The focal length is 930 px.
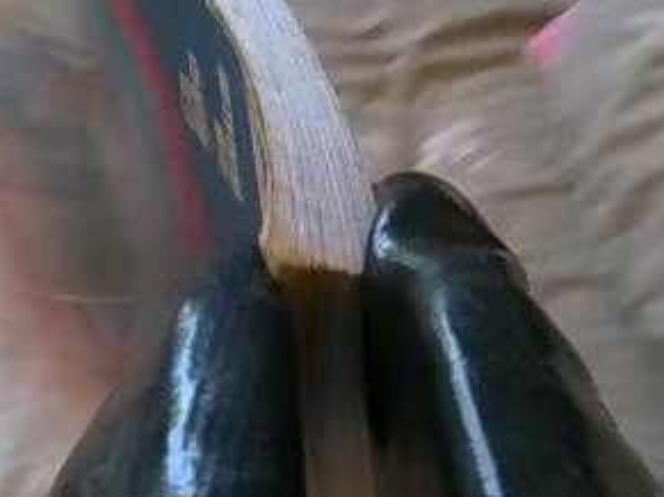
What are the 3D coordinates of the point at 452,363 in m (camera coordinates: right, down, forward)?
(0.009, 0.008, 0.066)

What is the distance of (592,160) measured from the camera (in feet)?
1.75

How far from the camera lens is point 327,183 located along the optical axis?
0.08m

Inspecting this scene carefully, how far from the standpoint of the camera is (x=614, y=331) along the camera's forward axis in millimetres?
495

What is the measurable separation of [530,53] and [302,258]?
1.971 ft

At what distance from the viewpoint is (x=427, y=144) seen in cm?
61.3

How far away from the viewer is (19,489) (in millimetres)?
429

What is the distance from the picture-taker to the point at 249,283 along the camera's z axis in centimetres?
7.2

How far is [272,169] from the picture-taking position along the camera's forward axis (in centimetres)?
8.3

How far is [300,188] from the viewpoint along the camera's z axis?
0.271ft

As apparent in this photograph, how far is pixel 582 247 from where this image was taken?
540 millimetres

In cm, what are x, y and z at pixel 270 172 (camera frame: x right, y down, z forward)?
(-0.6, -0.7, 8.3)

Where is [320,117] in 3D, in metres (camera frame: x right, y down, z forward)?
(-0.001, -0.012, 0.087)
